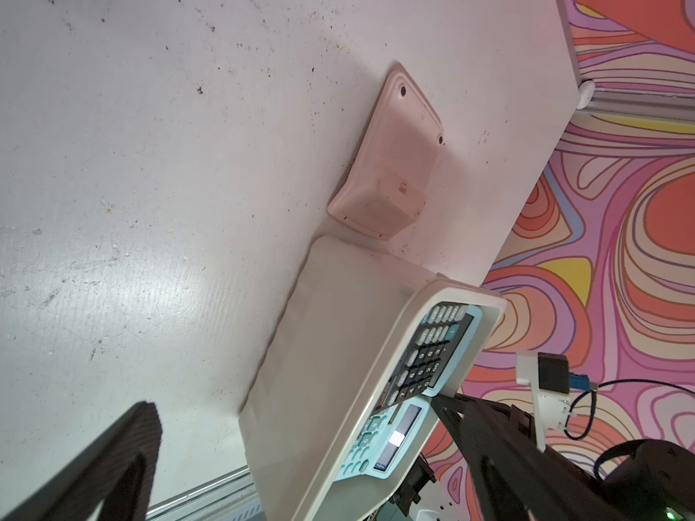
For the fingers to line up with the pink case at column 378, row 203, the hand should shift 5 cm right.
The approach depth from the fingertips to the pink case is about 23 cm.
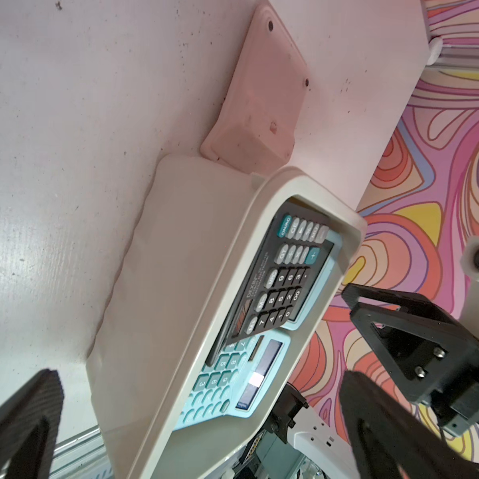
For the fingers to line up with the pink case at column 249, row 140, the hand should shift 4 cm right.
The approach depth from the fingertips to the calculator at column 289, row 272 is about 14 cm.
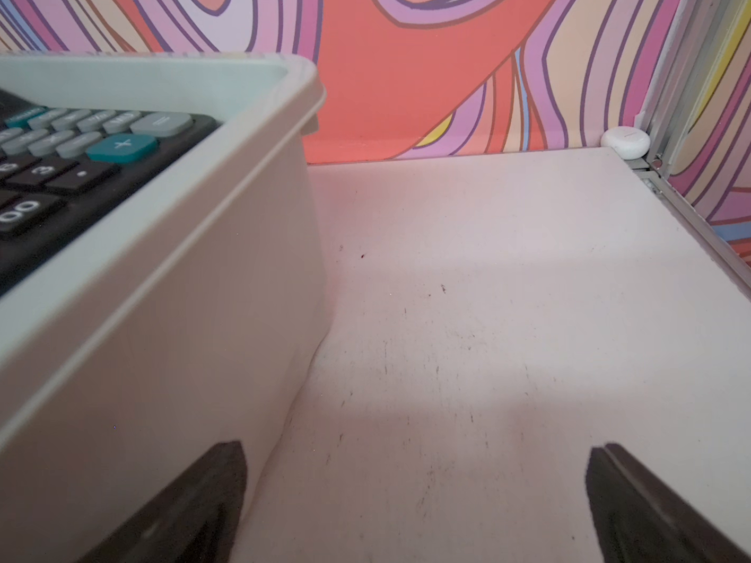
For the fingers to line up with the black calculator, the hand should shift 14 cm left.
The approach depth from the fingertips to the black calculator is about 7 cm.
